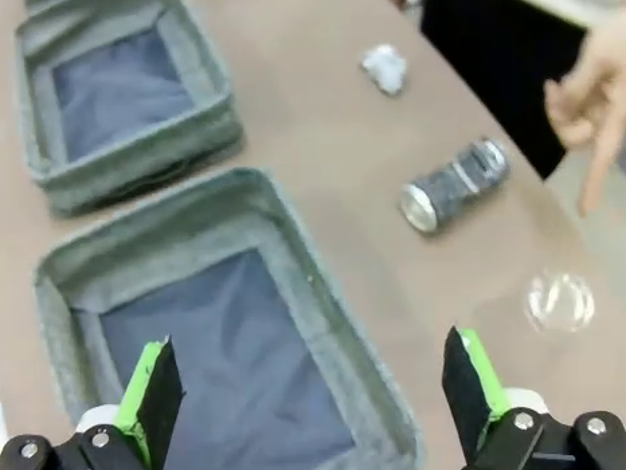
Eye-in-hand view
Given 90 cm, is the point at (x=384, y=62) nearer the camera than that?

Yes.

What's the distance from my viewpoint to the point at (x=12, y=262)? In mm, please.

Roughly 449 mm.

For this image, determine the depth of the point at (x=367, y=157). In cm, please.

Roughly 51.4 cm.

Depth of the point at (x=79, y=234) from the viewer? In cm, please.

Roughly 37.1 cm.

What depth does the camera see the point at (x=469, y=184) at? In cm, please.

Roughly 44.6 cm.

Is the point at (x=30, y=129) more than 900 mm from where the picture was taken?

No.

